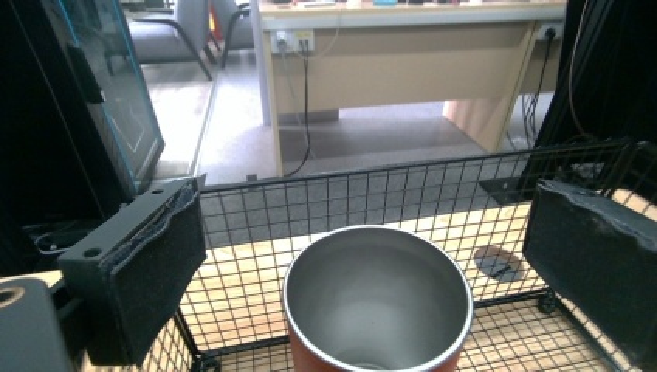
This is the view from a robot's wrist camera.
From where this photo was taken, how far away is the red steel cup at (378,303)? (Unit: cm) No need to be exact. 20cm
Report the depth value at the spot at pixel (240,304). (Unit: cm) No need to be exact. 31cm
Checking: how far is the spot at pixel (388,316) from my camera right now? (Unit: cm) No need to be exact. 20cm
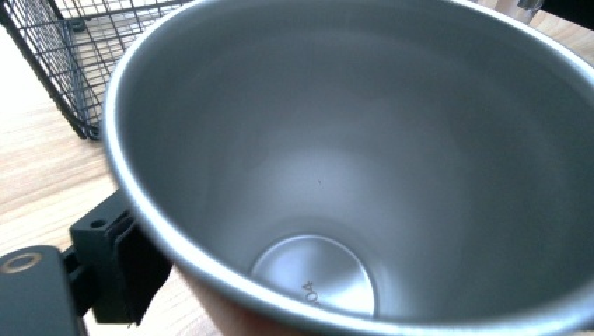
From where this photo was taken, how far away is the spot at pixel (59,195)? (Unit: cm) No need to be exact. 19cm
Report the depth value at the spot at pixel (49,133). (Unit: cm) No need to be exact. 22cm
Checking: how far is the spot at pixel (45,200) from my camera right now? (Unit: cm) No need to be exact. 18cm
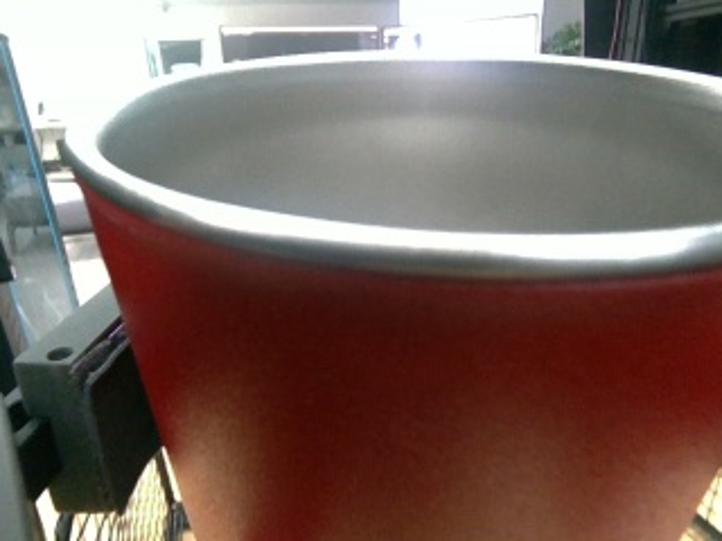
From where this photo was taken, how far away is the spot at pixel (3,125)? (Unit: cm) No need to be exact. 138cm
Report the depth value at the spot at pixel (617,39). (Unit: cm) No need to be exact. 130cm
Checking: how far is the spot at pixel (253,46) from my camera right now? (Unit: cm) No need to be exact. 191cm
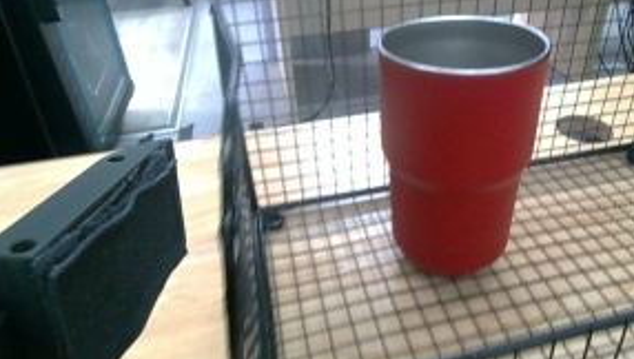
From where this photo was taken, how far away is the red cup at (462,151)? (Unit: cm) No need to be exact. 22cm
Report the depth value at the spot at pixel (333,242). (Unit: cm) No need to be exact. 33cm
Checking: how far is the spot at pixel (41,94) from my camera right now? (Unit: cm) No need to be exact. 123cm
